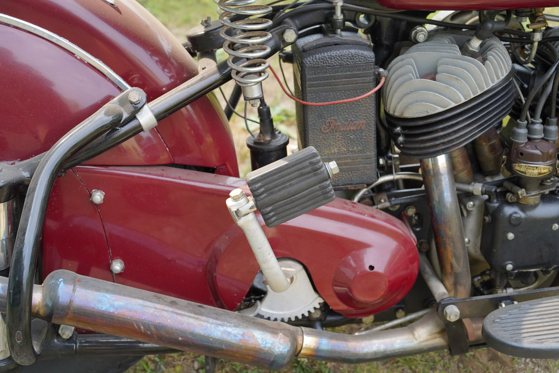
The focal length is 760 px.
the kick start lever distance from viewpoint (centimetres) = 101
